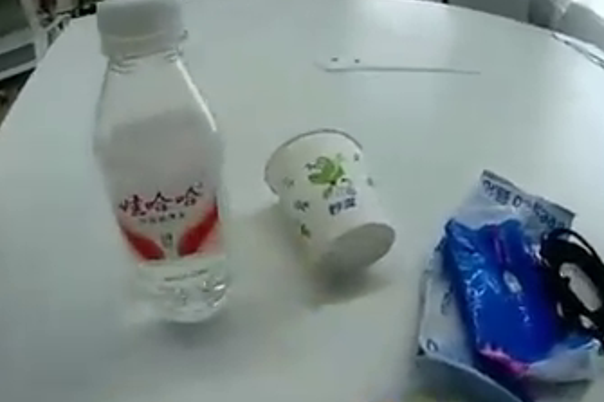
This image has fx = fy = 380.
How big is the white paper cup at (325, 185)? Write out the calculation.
Physical span ≈ 9.6 cm
Opposite edges: (298, 135), (367, 263)
Span in pixels = √((367 - 298)² + (263 - 135)²) = 145 px
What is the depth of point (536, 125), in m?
0.435
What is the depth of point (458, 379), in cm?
18.0
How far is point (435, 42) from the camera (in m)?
0.645
